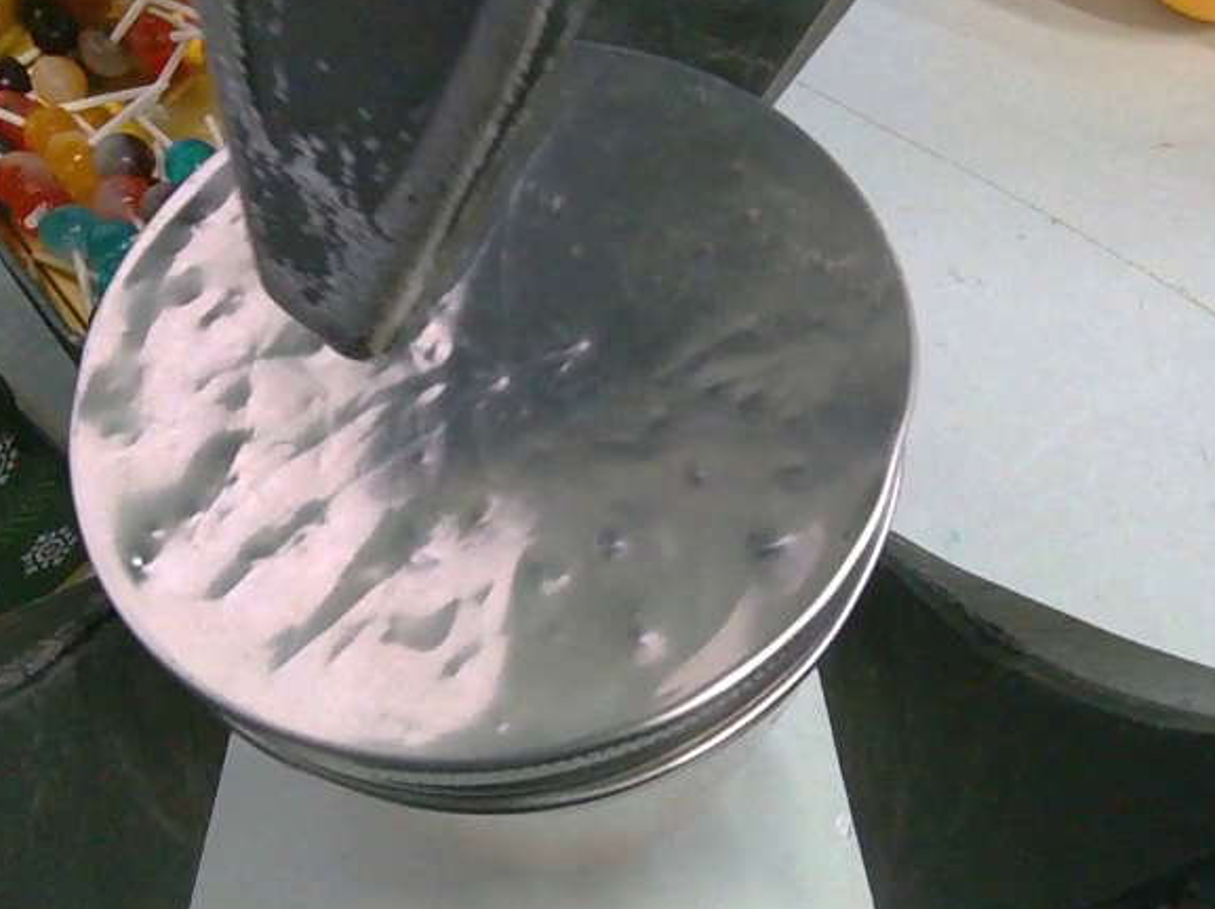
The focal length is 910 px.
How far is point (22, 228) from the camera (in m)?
0.222
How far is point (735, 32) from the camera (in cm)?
13.7
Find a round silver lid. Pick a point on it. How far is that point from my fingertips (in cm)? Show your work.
Where the fingertips would meet: at (534, 520), depth ≈ 14.9 cm
Round silver lid: at (479, 552), depth ≈ 7.7 cm
Ahead = object depth − fingertip depth = 7.7 − 14.9 = -7.2 cm
Right of the fingertips ≈ -0.4 cm
Down from the fingertips ≈ -0.6 cm
Straight-line distance = √(ahead² + right² + down²) = √((-7.2)² + (-0.4)² + (-0.6)²) = 7.2 cm
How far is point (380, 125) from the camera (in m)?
0.064
